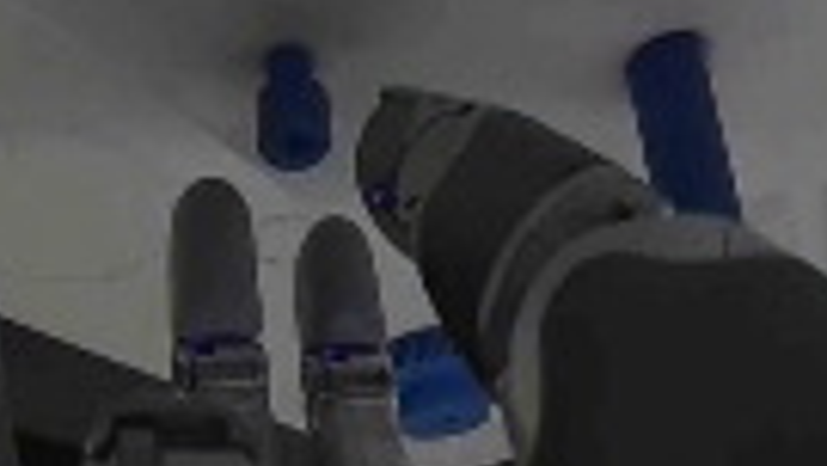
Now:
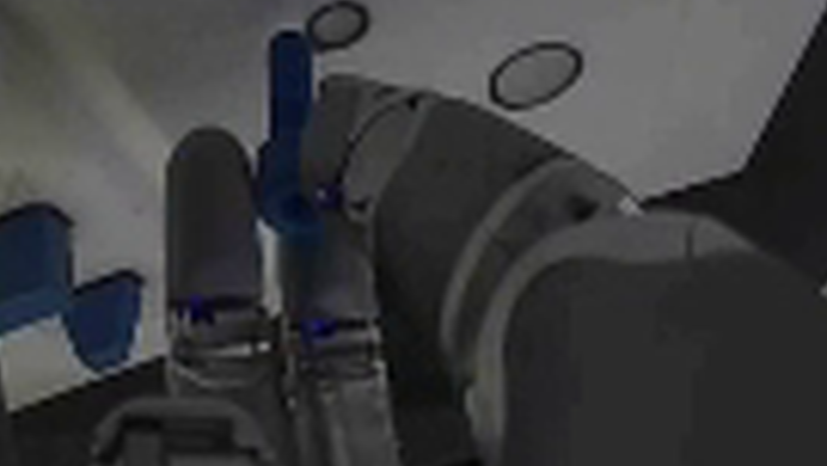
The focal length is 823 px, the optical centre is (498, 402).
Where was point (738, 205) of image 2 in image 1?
out of view
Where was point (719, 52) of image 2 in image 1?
out of view
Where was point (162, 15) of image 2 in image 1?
out of view
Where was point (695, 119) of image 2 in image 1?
out of view
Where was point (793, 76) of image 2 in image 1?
out of view
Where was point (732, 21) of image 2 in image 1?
out of view
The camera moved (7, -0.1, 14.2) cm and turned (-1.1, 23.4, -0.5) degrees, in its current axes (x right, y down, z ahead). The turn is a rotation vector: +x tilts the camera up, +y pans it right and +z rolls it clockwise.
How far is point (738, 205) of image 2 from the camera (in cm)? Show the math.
In image 1: out of view, so can't triangulate
Estimated depth ≈ 32.2 cm
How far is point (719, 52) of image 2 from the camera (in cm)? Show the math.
In image 1: out of view, so can't triangulate
Estimated depth ≈ 20.5 cm
